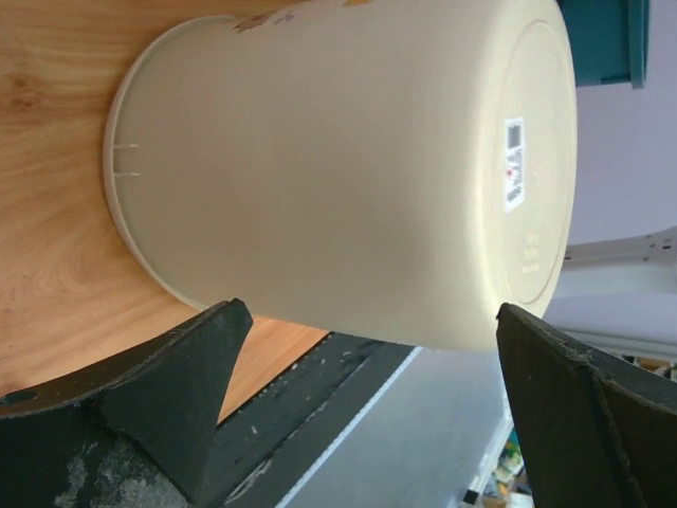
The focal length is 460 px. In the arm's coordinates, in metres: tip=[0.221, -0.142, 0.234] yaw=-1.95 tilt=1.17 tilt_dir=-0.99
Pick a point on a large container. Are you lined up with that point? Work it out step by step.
Large container: at (341, 134)
Going straight down, the gripper lands at: (68, 275)
Gap right in the picture ≈ 0.033 m
Gap up in the picture ≈ 0.069 m
Picture right, in the arm's axes = (cos(yaw), sin(yaw)) = (cos(-1.95), sin(-1.95)) = (-0.370, -0.929)
Picture up, in the arm's axes = (-sin(yaw), cos(yaw)) = (0.929, -0.370)
Move = gap right × picture right + gap up × picture up = 0.033 × (-0.370, -0.929) + 0.069 × (0.929, -0.370) = (0.052, -0.056) m
Goal = tip + move = (0.221, -0.142) + (0.052, -0.056) = (0.273, -0.198) m
Length of the move = √(0.052² + (-0.056)²) = 0.076 m
Lined up (within 0.02 m)? 0.076 ≥ 0.02, so no
